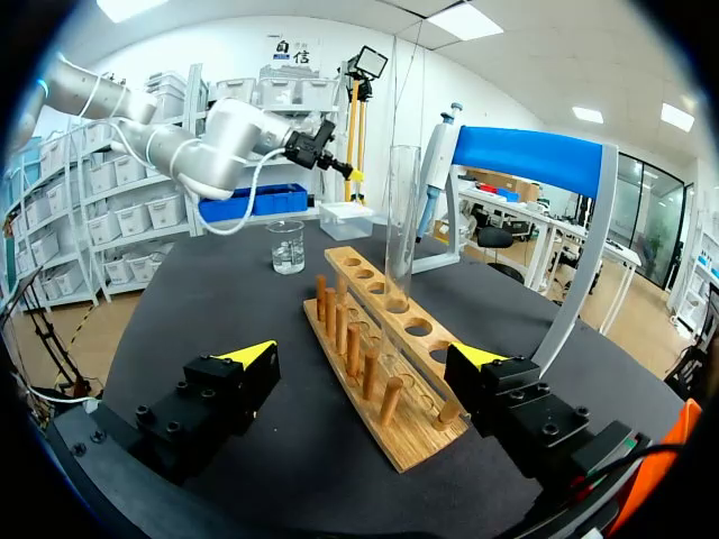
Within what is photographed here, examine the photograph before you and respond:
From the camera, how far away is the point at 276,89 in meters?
1.328

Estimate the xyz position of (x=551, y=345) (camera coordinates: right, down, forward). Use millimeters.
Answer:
(197, 87, 181)

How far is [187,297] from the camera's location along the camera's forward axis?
31.4cm

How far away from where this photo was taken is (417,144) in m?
2.627

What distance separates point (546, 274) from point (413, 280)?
2.686m

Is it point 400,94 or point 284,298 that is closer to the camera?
point 284,298

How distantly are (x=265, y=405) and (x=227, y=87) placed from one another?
1877 mm

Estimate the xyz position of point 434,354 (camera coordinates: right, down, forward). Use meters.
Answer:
(0.080, 0.105, 0.249)

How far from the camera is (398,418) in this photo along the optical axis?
16.4 centimetres

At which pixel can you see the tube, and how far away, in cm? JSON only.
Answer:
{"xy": [401, 225], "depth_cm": 15.8}

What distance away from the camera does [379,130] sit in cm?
232.9

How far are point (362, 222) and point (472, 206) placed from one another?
9.810ft

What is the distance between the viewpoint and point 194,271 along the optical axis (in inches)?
15.53

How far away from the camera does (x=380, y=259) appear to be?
47.7cm

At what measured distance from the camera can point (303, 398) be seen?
19.1 cm

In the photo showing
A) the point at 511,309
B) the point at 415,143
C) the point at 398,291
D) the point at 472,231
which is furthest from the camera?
the point at 472,231

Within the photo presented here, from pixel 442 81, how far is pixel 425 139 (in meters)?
0.962

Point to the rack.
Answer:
(381,359)

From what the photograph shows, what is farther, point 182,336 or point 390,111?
point 390,111
